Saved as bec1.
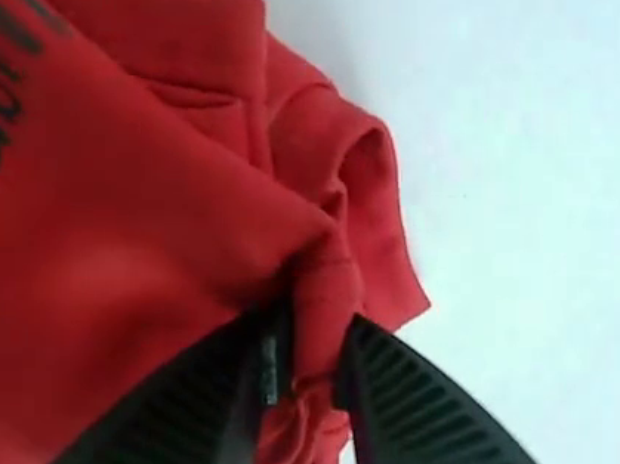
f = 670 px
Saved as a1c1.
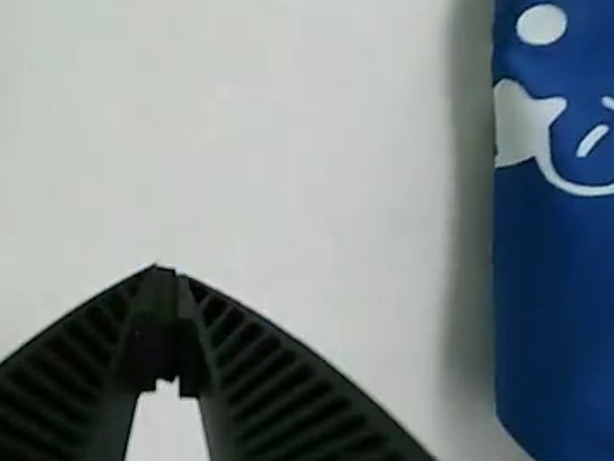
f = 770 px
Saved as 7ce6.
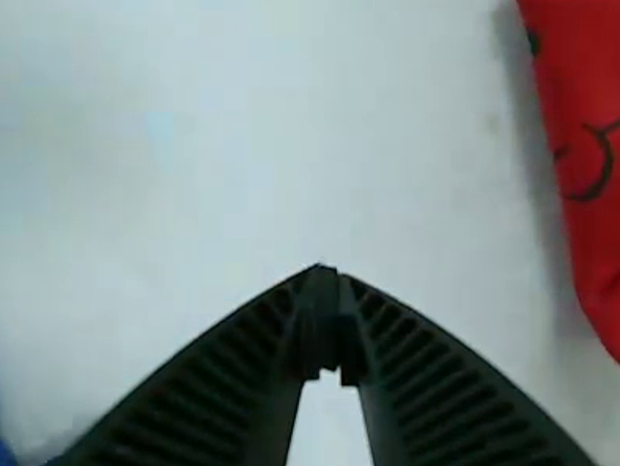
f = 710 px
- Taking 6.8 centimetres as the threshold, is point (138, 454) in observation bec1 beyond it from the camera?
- yes
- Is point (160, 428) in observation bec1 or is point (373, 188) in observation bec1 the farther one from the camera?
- point (373, 188) in observation bec1
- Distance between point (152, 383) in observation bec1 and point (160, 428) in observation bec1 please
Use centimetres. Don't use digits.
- one centimetre
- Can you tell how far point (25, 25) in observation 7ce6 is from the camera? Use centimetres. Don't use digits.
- twenty-one centimetres
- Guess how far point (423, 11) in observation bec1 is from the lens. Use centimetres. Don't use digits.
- thirteen centimetres
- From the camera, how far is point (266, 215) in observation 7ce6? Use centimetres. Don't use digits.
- twenty-two centimetres
